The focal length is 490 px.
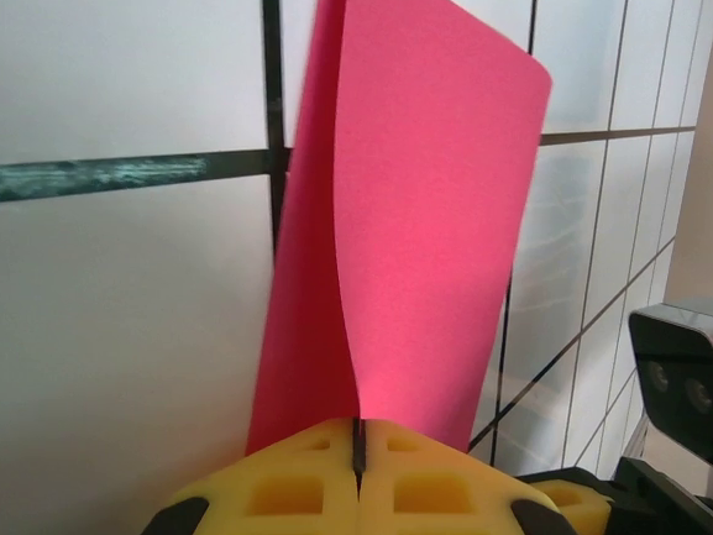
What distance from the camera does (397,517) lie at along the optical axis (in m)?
0.060

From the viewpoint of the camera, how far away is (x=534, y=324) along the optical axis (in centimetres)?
19.5

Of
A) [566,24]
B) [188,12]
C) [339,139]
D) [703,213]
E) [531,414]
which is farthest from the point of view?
[703,213]

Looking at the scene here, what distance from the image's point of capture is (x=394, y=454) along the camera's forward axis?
0.250 ft

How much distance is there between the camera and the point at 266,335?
8.5 centimetres

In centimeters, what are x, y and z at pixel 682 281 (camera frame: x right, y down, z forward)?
(34.4, 1.4, 51.4)

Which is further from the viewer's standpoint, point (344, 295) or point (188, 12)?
point (344, 295)

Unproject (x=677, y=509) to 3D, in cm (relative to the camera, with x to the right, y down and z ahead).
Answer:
(9.9, 7.5, 15.0)

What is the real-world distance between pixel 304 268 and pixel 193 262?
0.86 inches

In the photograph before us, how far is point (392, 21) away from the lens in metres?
0.094

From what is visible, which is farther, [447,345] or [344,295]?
[447,345]

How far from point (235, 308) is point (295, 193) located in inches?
0.86

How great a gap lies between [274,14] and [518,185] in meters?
0.100

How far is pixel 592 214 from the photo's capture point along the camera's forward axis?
0.230 metres

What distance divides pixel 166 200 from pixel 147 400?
2.9 cm

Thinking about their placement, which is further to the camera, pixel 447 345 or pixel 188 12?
pixel 447 345

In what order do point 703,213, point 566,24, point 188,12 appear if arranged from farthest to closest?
point 703,213 > point 566,24 > point 188,12

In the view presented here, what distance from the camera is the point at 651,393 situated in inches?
6.33

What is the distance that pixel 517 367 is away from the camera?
7.44 inches

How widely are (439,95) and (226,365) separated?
7.4 cm

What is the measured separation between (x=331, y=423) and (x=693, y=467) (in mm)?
646

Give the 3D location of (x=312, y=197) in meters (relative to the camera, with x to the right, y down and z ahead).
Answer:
(-0.008, -0.012, 0.086)

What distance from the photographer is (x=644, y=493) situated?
167mm
